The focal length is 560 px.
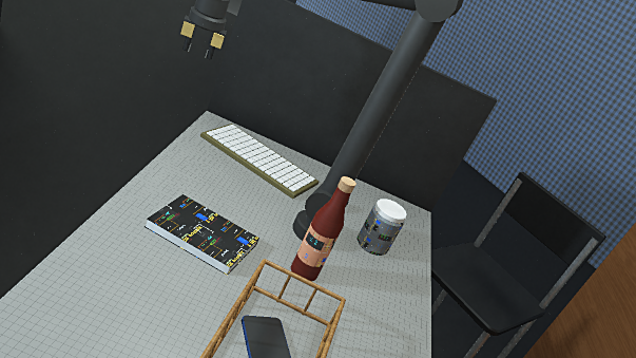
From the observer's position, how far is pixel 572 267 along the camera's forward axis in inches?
83.84

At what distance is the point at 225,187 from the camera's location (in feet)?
4.299

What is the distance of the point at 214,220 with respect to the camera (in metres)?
1.155

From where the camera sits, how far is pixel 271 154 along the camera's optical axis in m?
1.502

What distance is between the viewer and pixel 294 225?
1.260 metres

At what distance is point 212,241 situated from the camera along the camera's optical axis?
109.5 centimetres

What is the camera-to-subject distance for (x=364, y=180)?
5.449 ft

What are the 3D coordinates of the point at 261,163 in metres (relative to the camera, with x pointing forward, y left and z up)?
(1.436, 0.145, 0.039)

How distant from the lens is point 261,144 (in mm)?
1523

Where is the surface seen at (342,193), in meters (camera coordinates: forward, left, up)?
(1.051, -0.045, -0.028)

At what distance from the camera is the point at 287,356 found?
93.4 cm

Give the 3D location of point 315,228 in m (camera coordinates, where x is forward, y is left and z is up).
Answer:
(1.082, 0.004, -0.096)
